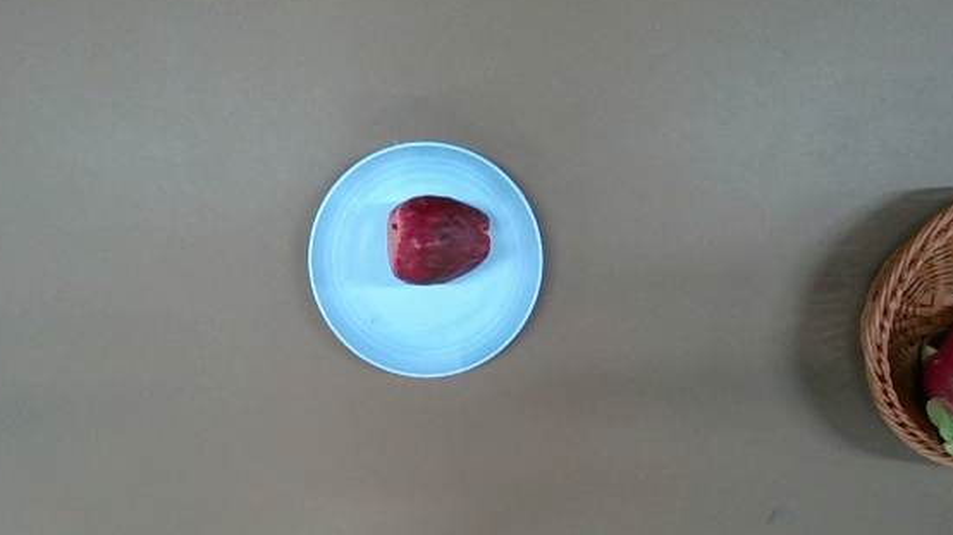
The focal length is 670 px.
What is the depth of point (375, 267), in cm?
58.6
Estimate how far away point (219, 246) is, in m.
0.59
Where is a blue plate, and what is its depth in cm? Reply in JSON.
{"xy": [444, 329], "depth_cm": 59.5}
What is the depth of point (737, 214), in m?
0.58
